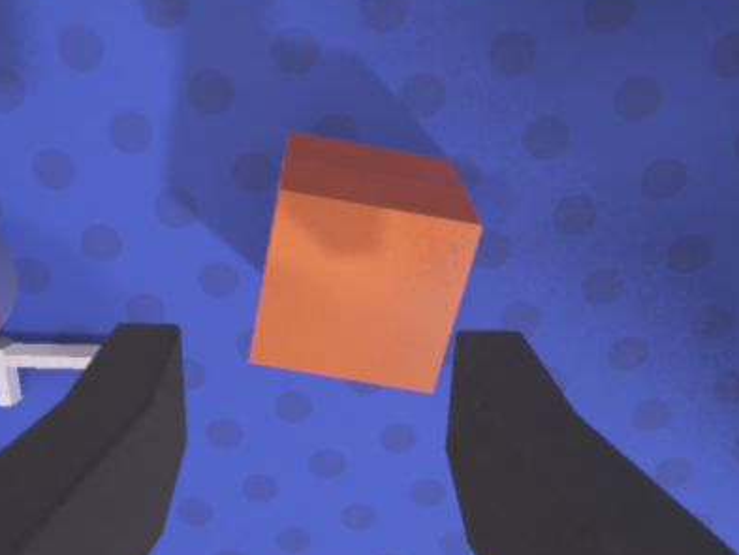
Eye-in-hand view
What is the depth value of the block seen at (363,264)? Tell me briefly. Answer: It's 140 mm away.
Tell me the distance between the hex key seen at (31,356) and the block seen at (363,264). Tell me briefly. Answer: Around 95 mm.
Using depth, how far is the point at (388,379) from the point at (294,473)? Tell me briefly. Answer: They're about 71 mm apart.
Along the viewing direction, how far away is the hex key seen at (31,356)? Tell me briefly. Answer: Somewhere near 181 mm.
Let me check the distance from the point at (279,416) to the point at (548,98). Tell me briefly. Answer: Somewhere around 104 mm.
Distance of the point at (294,473) from the lens? Tell me briefly. Answer: Looks like 209 mm.
What distance is the point at (330,117) from the camera at? Tell me briefly. Answer: It's roughly 164 mm from the lens.
